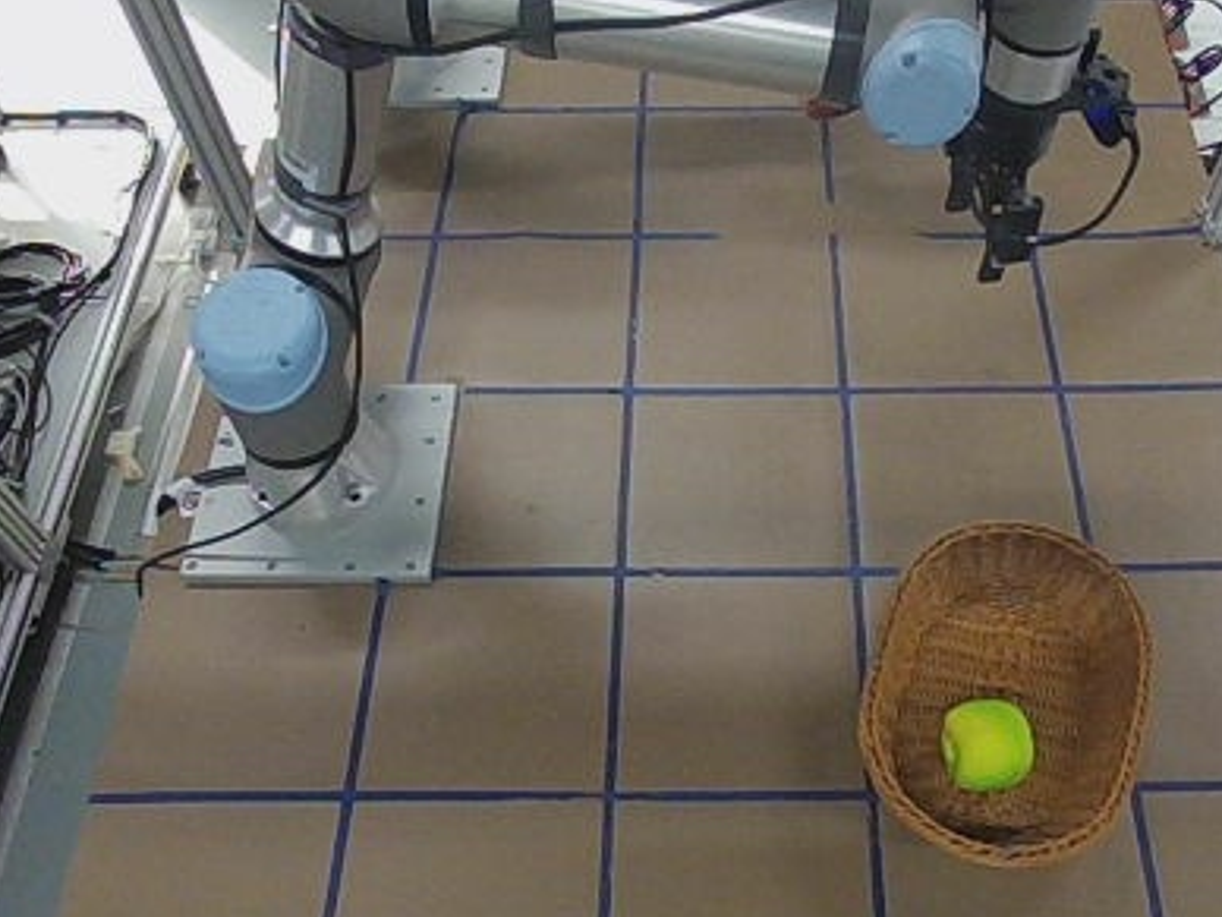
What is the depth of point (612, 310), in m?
1.36
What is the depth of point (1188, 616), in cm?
115.2
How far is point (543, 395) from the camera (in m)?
1.30
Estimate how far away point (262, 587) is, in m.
1.18
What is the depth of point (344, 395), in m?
1.10
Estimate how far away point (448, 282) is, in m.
1.39
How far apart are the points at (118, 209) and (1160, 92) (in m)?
2.04
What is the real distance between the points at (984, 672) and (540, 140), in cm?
93.2
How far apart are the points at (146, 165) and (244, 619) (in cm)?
177.0
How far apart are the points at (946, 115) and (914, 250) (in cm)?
67.3
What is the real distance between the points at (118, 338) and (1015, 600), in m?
1.92
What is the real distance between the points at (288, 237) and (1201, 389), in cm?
97.0
